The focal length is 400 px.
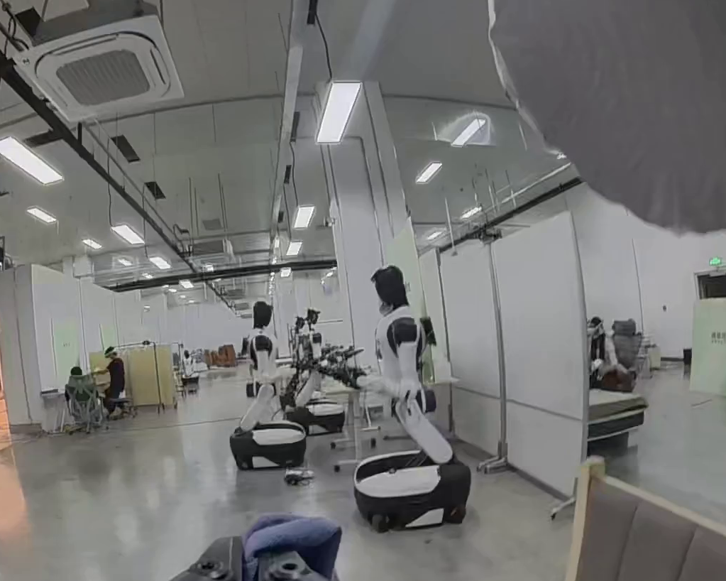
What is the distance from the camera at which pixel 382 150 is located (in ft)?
21.155

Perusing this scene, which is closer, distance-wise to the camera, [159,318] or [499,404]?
[499,404]

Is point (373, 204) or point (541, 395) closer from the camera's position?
point (541, 395)

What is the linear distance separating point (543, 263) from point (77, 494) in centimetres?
422.4

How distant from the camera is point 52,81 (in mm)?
2135

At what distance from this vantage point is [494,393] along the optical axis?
10.891 feet

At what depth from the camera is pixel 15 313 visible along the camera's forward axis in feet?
17.327

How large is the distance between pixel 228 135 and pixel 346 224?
112.83 inches

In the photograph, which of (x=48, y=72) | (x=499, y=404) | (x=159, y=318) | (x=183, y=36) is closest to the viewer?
(x=48, y=72)

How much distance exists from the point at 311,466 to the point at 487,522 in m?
1.884

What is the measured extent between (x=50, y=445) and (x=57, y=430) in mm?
1176

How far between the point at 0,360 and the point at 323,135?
21.894ft

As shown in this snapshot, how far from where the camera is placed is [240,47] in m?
4.934

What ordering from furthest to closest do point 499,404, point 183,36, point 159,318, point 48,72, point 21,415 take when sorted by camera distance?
point 159,318
point 21,415
point 183,36
point 499,404
point 48,72

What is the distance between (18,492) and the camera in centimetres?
249.5

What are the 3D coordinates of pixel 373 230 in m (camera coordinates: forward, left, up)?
(6.282, -0.184, 0.919)

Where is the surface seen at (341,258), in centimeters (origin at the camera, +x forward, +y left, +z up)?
(620.7, 31.1, 49.1)

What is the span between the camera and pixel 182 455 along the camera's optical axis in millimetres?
4027

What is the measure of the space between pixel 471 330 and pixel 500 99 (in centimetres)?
545.7

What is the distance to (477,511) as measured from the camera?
92.39 inches

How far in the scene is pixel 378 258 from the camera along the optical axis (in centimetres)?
623.2

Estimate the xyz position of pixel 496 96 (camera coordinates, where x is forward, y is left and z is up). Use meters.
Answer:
(6.965, -2.623, 3.603)

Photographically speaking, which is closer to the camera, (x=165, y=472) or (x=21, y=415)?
(x=165, y=472)
